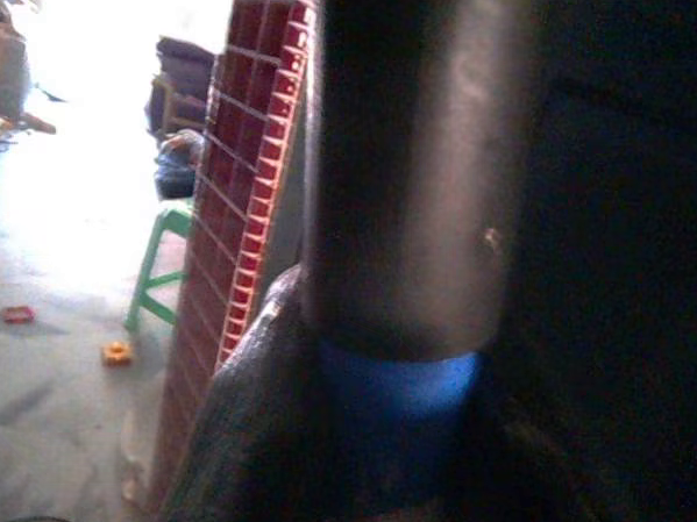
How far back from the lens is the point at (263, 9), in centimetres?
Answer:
Approximately 42.8 centimetres
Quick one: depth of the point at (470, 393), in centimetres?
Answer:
Approximately 6.4 centimetres
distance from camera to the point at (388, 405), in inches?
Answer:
Approximately 2.4 inches
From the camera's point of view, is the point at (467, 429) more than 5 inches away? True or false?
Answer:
False
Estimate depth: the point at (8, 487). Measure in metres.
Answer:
Approximately 0.901 metres
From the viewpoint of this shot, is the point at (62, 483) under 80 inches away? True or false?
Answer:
True
